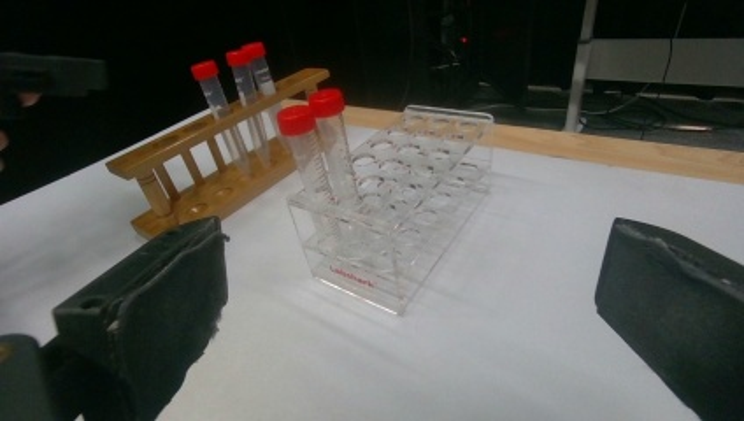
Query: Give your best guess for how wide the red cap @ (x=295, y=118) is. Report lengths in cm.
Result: 1.9 cm
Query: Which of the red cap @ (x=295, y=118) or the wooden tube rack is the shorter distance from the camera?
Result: The red cap
